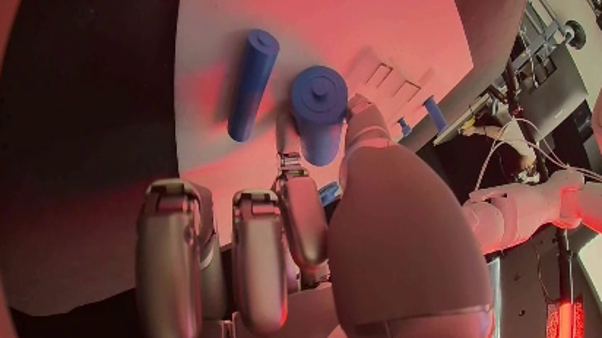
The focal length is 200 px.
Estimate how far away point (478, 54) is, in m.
0.249
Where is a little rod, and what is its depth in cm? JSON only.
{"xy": [252, 85], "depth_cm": 7.7}
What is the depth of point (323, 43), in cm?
10.1
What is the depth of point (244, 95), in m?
0.080
